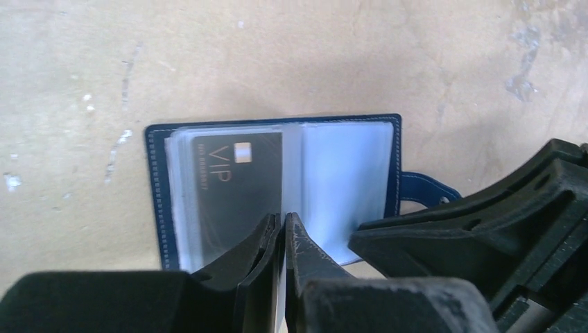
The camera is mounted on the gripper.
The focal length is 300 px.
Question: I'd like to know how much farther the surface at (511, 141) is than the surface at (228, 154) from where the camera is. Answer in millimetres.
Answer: 95 mm.

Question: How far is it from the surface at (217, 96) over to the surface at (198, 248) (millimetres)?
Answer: 84 mm.

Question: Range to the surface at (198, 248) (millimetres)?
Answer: 161 mm.

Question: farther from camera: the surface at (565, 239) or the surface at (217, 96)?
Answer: The surface at (217, 96).

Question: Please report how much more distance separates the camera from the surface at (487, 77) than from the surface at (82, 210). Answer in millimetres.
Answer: 72 mm.

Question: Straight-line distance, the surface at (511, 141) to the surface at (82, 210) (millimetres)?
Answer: 308 mm.

